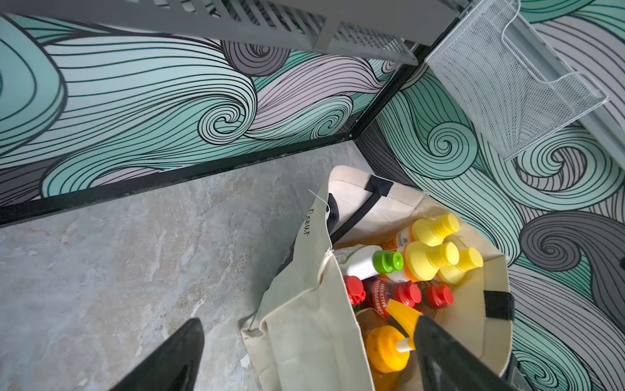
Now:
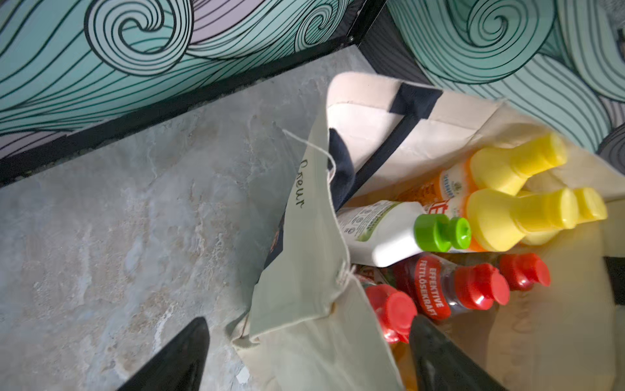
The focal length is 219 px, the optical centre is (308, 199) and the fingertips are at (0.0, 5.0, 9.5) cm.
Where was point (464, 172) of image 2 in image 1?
[409, 232]
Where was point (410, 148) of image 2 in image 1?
[377, 213]
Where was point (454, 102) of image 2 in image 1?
[401, 189]
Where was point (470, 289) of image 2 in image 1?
[401, 295]
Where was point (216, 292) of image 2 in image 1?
[235, 293]
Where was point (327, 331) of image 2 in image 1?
[317, 294]
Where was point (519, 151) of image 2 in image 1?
[436, 222]
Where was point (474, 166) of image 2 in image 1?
[414, 229]
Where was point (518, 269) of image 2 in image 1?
[435, 293]
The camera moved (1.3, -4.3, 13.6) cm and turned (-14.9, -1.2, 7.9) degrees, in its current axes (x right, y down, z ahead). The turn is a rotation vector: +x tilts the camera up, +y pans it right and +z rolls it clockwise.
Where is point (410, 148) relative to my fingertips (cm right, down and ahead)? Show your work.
Match in image 1: (377, 213)
Lens distortion: small
With the camera's turn undone = (377, 213) rotated by (14.9, 1.2, -7.9) degrees = (381, 145)
Parallax in x = 381 - 410 = -29 px
Pixels from centre = 381 - 308 = 73 px
Depth = (focal length · move right - pixels from centre · move ahead) / parallax = (219 · 1.3 - 73 · 13.6) / (-29) = (284.7 - 992.8) / (-29) = -708.1 / (-29) = 24.4 cm
Right of the camera ≈ 11.4 cm
Down from the camera ≈ -5.3 cm
Offset = (right, down, depth) - fingertips = (11.4, -5.3, 24.4) - (0.0, 5.0, 9.5) = (11.4, -10.3, 14.9) cm
Would the fingertips close on that exact spot? no
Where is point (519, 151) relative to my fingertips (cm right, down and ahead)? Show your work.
Match in image 1: (436, 222)
Lens distortion: small
With the camera's turn undone = (436, 222) rotated by (14.9, 1.2, -7.9) degrees = (443, 146)
Parallax in x = 443 - 519 = -76 px
Pixels from centre = 443 - 308 = 135 px
Depth = (focal length · move right - pixels from centre · move ahead) / parallax = (219 · 1.3 - 135 · 13.6) / (-76) = (284.7 - 1836) / (-76) = -1551.3 / (-76) = 20.4 cm
Right of the camera ≈ 19.8 cm
Down from the camera ≈ -4.2 cm
Offset = (right, down, depth) - fingertips = (19.8, -4.2, 20.4) - (0.0, 5.0, 9.5) = (19.8, -9.2, 10.9) cm
Would the fingertips close on that exact spot? no
